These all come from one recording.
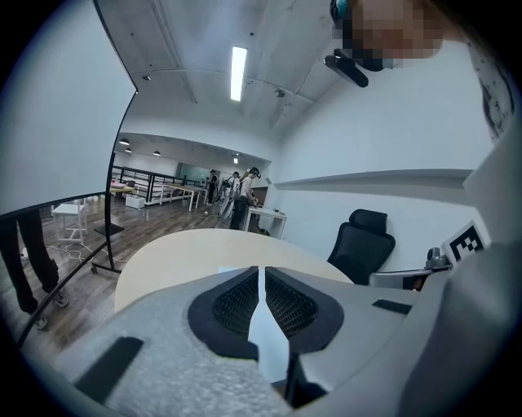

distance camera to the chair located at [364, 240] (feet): 2.6
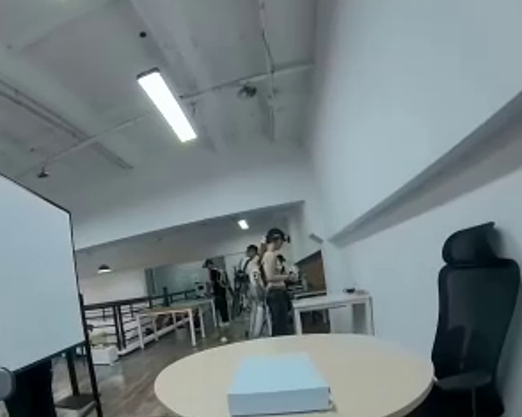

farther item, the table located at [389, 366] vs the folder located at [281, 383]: table
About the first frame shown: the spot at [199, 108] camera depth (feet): 9.4
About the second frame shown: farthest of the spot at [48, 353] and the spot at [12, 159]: spot at [12, 159]
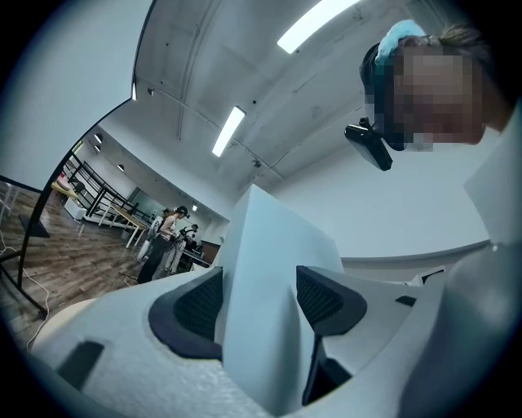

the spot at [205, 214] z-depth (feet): 17.6
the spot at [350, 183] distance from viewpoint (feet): 4.0
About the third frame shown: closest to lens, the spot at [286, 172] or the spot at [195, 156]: spot at [286, 172]
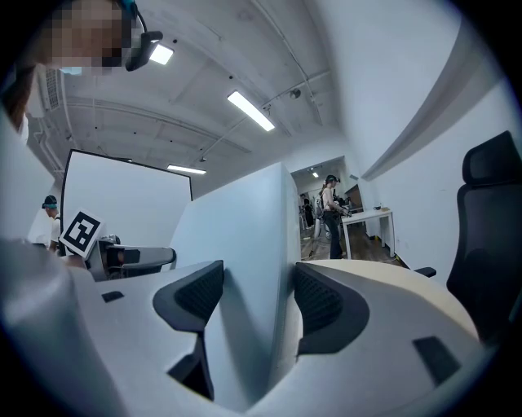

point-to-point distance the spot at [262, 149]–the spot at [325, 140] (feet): 6.4
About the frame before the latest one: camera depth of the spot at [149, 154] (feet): 8.5
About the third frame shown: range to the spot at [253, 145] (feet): 8.2
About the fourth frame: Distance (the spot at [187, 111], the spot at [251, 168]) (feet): 8.5
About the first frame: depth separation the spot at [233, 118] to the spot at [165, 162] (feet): 3.3
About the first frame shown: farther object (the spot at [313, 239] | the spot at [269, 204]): spot at [269, 204]
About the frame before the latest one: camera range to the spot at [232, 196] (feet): 12.2
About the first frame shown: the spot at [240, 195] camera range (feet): 7.9
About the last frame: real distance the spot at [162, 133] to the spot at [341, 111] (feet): 13.7
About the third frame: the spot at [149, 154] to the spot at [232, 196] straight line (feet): 8.8
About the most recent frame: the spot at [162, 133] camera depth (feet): 8.2
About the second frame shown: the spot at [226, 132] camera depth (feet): 13.7
